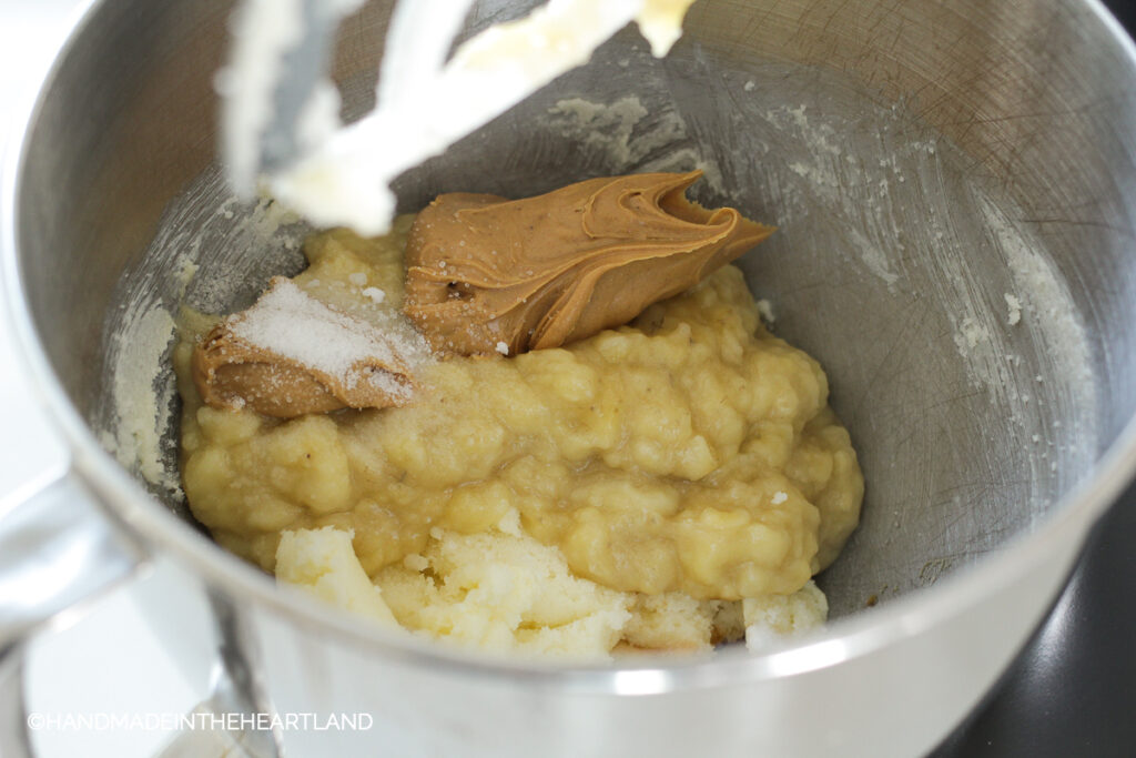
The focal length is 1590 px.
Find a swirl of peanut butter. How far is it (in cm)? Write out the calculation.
Position in the image: (561, 261)
Opposite edges: (408, 291), (769, 226)
Span in pixels = √((769 − 408)² + (291 − 226)²) = 367 px
True span ≈ 8.2 cm
Distance = focal length × true span / span in pixels = 1590 × 8.2 / 367 = 35.5 cm
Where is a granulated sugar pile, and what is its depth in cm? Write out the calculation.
Position in the image: (324, 339)
Opposite edges: (244, 312), (415, 362)
Span in pixels = √((415 − 244)² + (362 − 312)²) = 178 px
True span ≈ 3.8 cm
Distance = focal length × true span / span in pixels = 1590 × 3.8 / 178 = 33.9 cm
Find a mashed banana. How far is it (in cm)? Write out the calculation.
Position in the image: (550, 456)
Opposite edges: (186, 451), (862, 484)
Span in pixels = √((862 − 186)² + (484 − 451)²) = 677 px
True span ≈ 14.6 cm
Distance = focal length × true span / span in pixels = 1590 × 14.6 / 677 = 34.3 cm
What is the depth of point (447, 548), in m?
0.337
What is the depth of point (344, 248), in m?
0.357
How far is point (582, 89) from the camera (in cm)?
36.9
